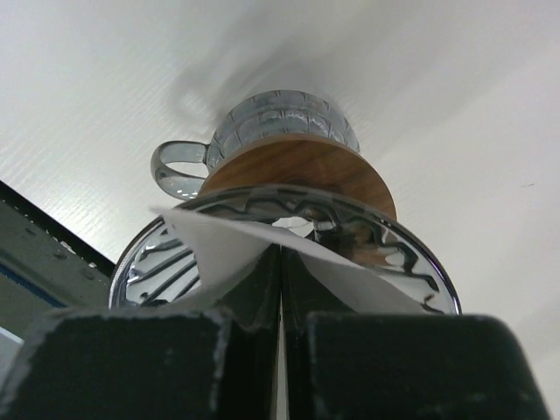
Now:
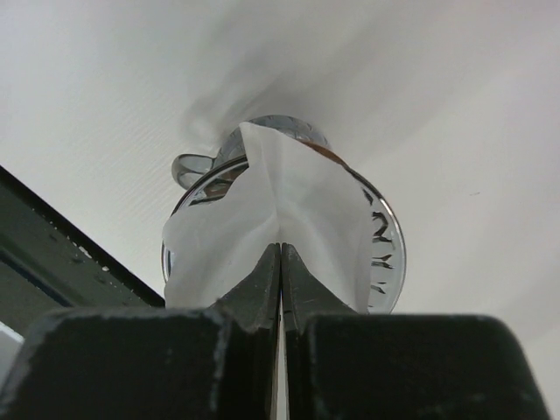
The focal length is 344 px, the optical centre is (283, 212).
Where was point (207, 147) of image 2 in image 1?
[200, 129]
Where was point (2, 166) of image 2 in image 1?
out of view
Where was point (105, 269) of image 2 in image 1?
[92, 265]
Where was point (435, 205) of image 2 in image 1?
[475, 198]
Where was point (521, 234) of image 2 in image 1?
out of view
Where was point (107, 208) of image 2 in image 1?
[87, 200]
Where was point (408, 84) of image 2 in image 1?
[454, 48]
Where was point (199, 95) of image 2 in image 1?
[188, 65]
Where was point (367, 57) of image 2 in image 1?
[404, 11]
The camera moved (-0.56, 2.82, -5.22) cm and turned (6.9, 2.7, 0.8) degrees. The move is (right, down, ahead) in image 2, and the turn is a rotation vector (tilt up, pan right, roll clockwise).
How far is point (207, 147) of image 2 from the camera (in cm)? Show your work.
In image 1: (200, 129)
Lens distortion: small
With the camera's turn undone = (200, 129) rotated by (-6.9, -2.7, -0.8) degrees = (184, 172)
Disparity in y = 172 − 147 = 25 px
Pixels from centre = 172 − 212 = -40 px
Depth = (focal length × move down − pixels from centre × move ahead) / disparity = (344 × 2.82 − (-40) × (-5.22)) / 25 = (970.08 − 208.8) / 25 = 761.28 / 25 = 30.5 cm
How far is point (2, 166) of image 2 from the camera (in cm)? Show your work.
In image 1: out of view, so can't triangulate
Depth ≈ 29.3 cm
